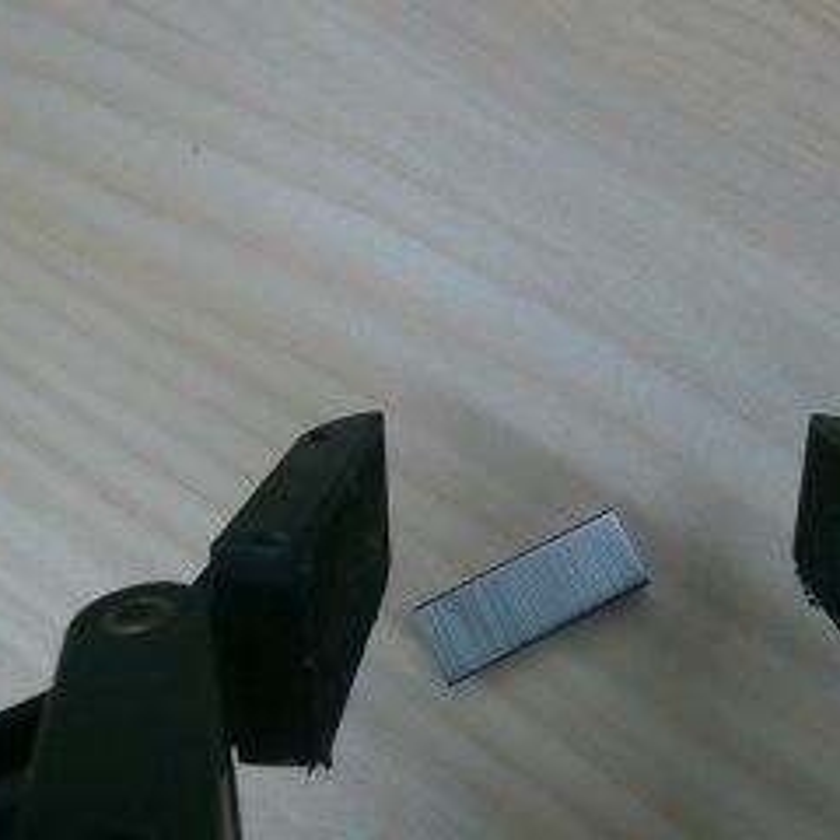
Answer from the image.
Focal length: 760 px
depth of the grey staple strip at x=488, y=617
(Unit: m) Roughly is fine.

0.11 metres.

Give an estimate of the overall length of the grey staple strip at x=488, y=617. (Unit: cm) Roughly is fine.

Probably 3 centimetres.

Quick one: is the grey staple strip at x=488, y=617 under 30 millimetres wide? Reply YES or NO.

YES.

